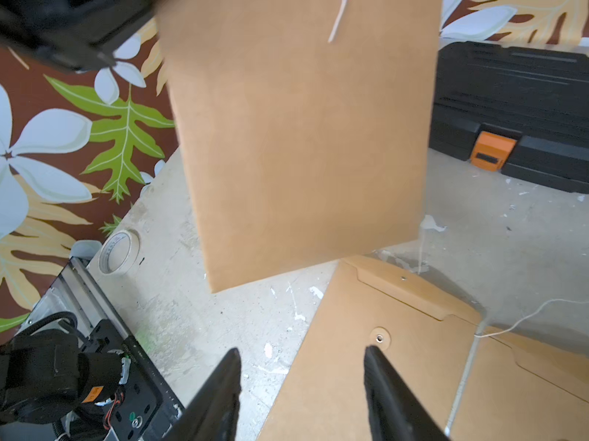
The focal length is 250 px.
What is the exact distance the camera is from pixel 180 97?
0.13 metres

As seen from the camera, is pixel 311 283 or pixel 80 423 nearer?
pixel 311 283

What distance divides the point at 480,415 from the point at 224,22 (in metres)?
0.38

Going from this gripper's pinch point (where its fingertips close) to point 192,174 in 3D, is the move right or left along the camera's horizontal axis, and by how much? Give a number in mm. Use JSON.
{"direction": "left", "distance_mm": 61}

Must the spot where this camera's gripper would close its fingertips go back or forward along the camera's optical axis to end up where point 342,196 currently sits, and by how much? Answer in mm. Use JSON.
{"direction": "forward", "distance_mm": 79}

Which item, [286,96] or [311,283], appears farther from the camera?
[311,283]

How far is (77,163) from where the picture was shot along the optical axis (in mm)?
520

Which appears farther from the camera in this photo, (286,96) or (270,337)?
(270,337)

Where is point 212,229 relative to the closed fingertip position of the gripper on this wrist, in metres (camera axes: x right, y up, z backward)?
(-0.054, 0.045, -0.061)

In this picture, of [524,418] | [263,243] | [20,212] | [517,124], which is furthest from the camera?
[20,212]

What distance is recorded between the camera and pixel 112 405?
15.00 inches

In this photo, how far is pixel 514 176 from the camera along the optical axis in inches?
12.22

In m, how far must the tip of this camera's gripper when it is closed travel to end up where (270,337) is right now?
0.28

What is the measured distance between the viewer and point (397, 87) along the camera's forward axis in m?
0.16

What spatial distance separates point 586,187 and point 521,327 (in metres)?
0.17

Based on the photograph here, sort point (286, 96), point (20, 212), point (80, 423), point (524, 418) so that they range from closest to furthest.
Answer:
point (286, 96)
point (524, 418)
point (80, 423)
point (20, 212)

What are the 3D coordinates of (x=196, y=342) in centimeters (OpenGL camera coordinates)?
(-15.3, -17.7, -39.1)

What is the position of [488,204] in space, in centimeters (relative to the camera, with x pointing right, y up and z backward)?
(25.6, 2.0, -31.9)

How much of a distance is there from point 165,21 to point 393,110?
138 mm

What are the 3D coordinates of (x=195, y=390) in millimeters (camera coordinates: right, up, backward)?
(-142, -229, -363)

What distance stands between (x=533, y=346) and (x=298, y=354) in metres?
0.26

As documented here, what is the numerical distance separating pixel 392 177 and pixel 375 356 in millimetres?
129

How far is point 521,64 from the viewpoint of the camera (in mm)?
305

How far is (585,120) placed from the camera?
25.6 cm

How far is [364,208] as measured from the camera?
0.18 m

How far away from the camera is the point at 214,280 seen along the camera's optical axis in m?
0.17

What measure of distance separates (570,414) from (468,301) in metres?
0.12
